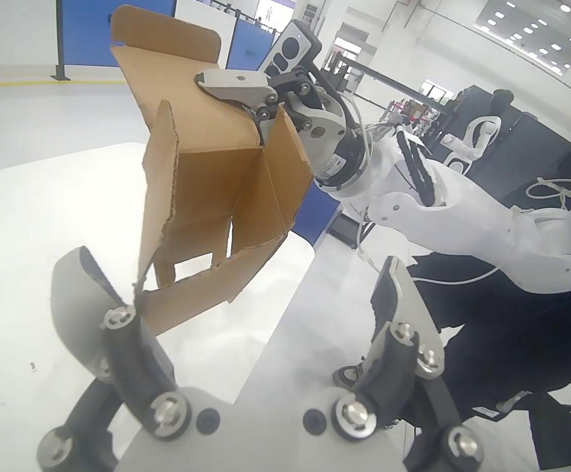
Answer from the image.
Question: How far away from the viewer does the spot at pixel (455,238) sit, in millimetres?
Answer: 315 mm.

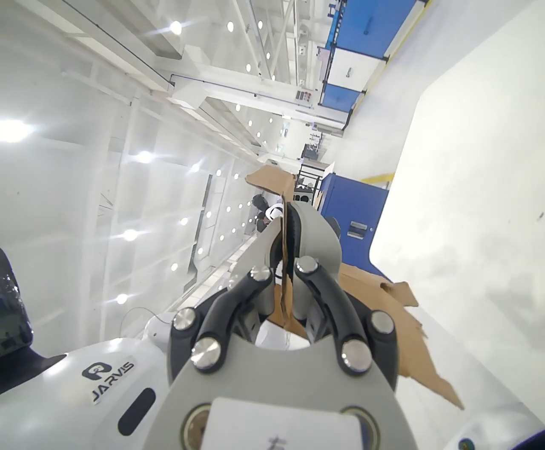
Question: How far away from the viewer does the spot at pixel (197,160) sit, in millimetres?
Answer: 5227 mm.

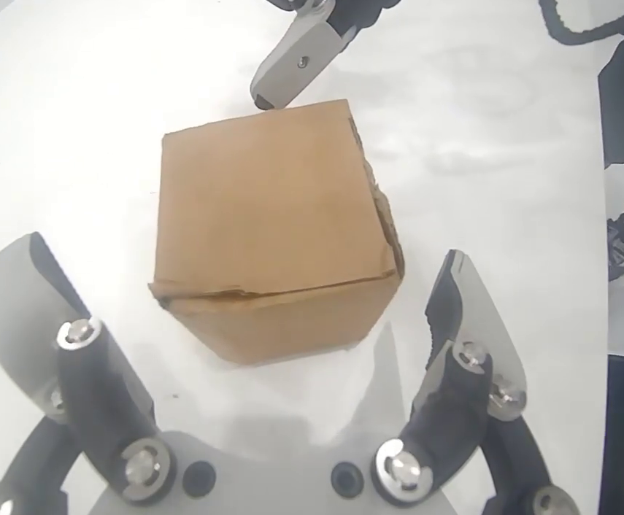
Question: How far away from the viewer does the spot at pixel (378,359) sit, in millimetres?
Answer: 182 mm.

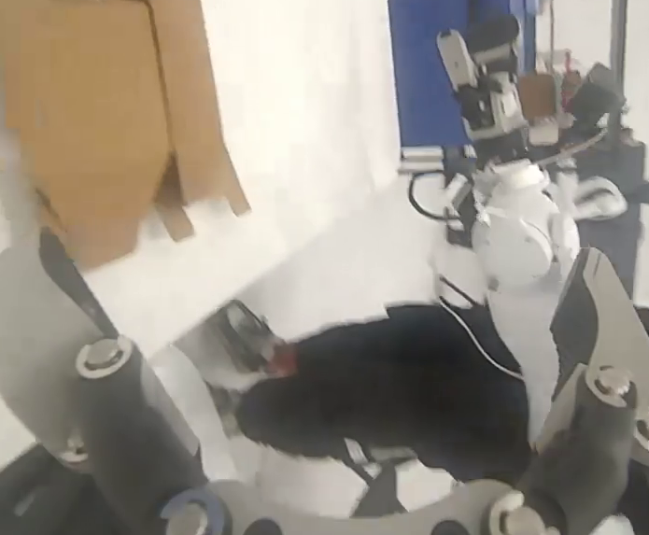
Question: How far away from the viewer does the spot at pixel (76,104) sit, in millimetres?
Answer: 208 mm.

